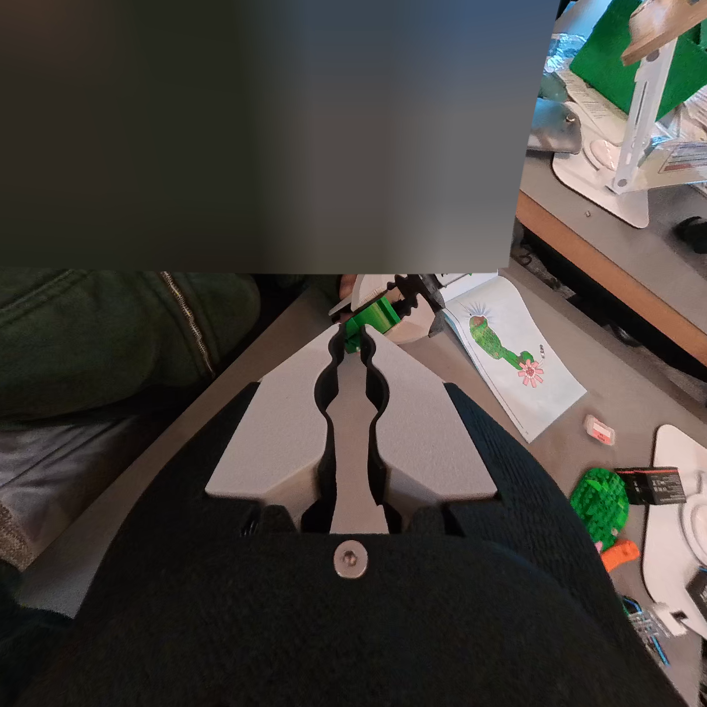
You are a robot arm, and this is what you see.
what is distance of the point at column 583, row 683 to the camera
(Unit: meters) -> I'd estimate 0.038 meters.
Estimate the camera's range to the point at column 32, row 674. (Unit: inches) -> Somewhere near 6.3 inches.
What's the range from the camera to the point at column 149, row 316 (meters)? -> It's about 0.216 meters away.
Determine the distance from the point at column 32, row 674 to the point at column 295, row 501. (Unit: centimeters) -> That's roughly 23.1 centimeters.
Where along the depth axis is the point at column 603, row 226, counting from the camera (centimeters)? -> I'd say 40.2 centimeters.
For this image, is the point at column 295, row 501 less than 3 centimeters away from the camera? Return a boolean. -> False
